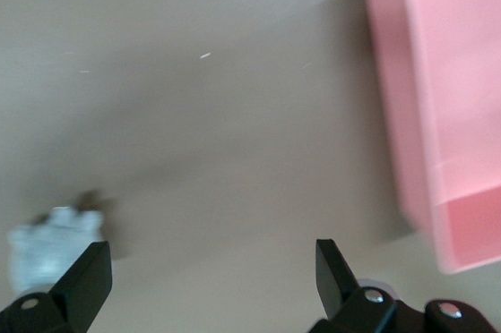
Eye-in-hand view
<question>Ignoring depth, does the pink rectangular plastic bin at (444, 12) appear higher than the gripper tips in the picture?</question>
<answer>Yes</answer>
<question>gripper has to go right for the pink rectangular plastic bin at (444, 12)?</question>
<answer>Yes</answer>
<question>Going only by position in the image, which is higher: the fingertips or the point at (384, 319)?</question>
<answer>The fingertips</answer>
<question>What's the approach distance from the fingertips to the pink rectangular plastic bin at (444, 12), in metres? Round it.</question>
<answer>0.23 metres</answer>
